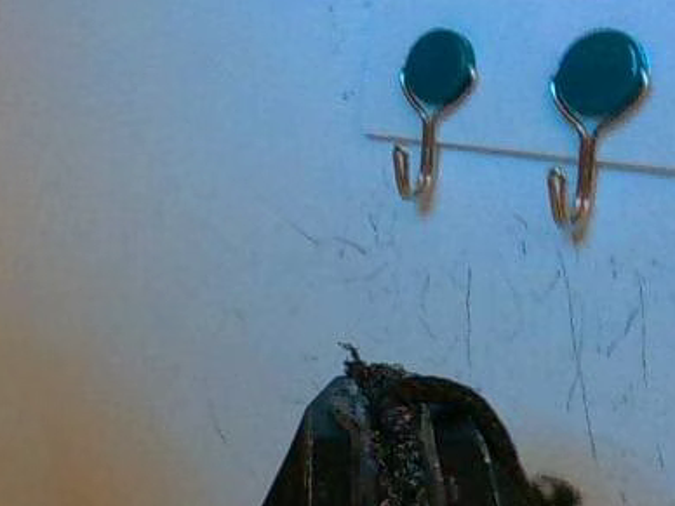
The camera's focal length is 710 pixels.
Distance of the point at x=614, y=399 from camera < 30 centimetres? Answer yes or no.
Yes.
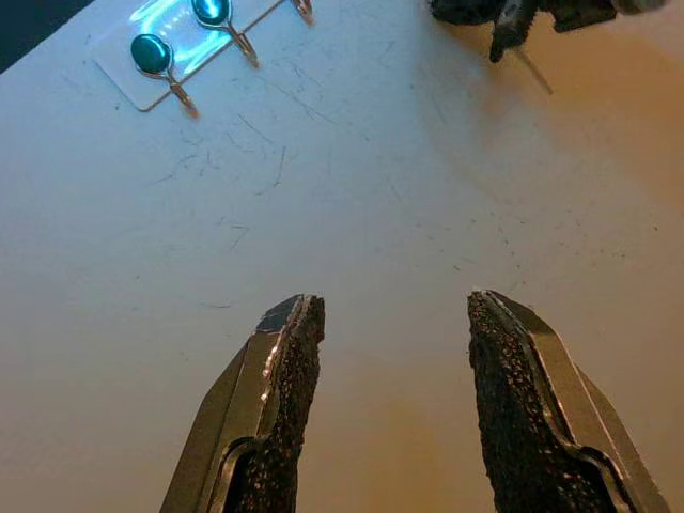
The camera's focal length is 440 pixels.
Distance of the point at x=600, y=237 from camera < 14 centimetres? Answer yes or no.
No.
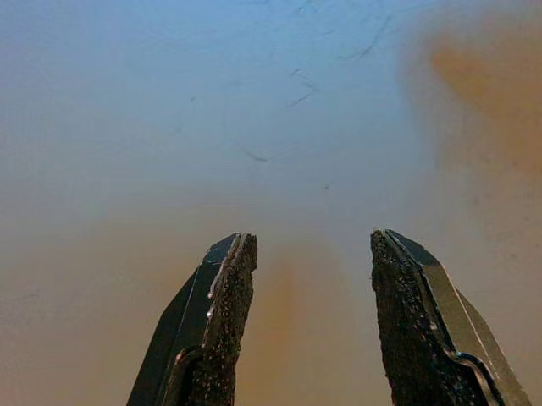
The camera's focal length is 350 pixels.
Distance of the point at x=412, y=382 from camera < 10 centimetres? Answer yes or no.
Yes.
